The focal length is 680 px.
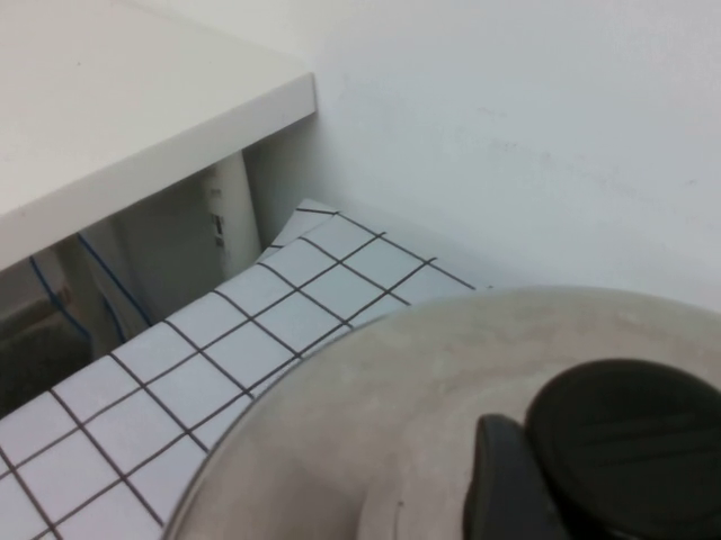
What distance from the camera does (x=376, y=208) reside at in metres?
0.556

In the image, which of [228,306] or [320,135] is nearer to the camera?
[228,306]

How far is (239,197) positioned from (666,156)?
35.7 centimetres

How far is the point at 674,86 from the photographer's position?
337 millimetres

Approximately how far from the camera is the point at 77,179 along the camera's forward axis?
1.505ft

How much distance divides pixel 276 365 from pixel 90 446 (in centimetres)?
10.8

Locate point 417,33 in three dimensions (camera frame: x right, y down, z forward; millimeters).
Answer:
(38, -161, 439)

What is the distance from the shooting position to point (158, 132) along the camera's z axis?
495mm

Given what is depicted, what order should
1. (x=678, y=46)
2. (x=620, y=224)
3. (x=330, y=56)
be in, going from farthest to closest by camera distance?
(x=330, y=56) > (x=620, y=224) > (x=678, y=46)

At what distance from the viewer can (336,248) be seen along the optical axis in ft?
1.591

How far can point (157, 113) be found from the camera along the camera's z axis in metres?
0.514

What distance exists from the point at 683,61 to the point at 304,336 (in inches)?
9.87

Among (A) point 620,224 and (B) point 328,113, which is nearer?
(A) point 620,224

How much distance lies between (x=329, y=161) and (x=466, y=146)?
0.491ft

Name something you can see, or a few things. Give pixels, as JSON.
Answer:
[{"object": "black knob", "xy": [631, 433]}]

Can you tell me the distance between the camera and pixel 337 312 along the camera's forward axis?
43.4 cm

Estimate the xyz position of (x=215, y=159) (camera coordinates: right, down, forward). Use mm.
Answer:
(-109, -96, 522)

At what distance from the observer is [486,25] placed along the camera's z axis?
39.8cm
